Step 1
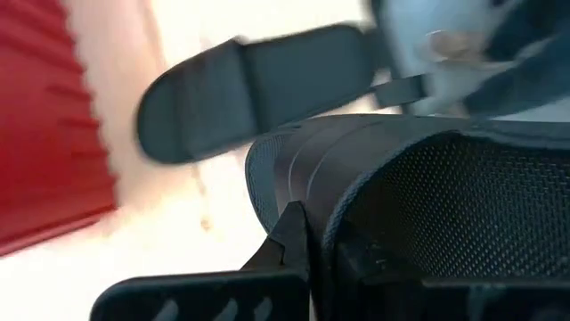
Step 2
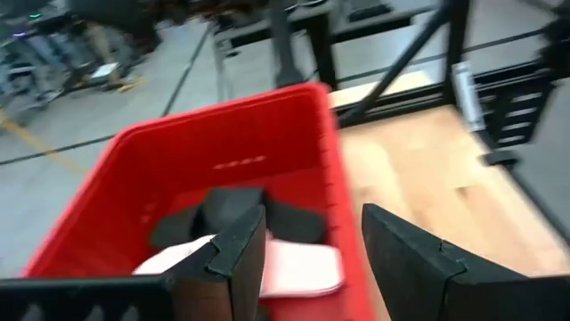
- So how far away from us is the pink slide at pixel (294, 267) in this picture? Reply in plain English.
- 45 centimetres from the camera.
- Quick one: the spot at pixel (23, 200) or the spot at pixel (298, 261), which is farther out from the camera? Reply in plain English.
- The spot at pixel (23, 200) sits farther back.
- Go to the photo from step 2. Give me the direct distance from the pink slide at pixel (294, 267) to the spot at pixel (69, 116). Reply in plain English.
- The distance is about 429 centimetres.
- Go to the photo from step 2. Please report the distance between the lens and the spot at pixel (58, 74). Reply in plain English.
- The spot at pixel (58, 74) sits about 440 centimetres away.
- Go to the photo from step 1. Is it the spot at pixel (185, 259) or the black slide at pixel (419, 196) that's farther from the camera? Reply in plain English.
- The spot at pixel (185, 259), I'd say.
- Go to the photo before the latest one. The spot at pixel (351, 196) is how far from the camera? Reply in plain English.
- 8 centimetres, roughly.
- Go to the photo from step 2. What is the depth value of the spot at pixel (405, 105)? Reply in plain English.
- I'd say 72 centimetres.
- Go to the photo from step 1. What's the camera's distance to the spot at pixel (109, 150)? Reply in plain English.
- Around 32 centimetres.
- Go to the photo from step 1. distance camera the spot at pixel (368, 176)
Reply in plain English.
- About 8 centimetres.
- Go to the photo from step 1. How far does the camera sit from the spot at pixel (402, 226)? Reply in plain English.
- Close to 14 centimetres.
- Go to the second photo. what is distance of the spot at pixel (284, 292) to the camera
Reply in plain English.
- The camera is 43 centimetres from the spot at pixel (284, 292).
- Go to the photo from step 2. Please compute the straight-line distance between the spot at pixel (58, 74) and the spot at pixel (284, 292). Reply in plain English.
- It comes to 554 centimetres.
